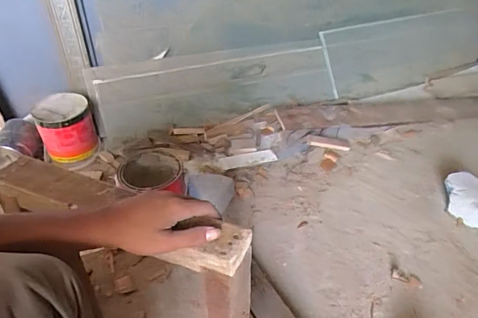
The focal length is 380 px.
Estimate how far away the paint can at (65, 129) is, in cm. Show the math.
Edges: (54, 93), (81, 165)
Real size ≈ 23.5 cm
Apparent size = √((81 − 54)² + (165 − 93)²) = 77 px
Depth = focal length × real size / apparent size = 380 × 23.5 / 77 = 116.0 cm
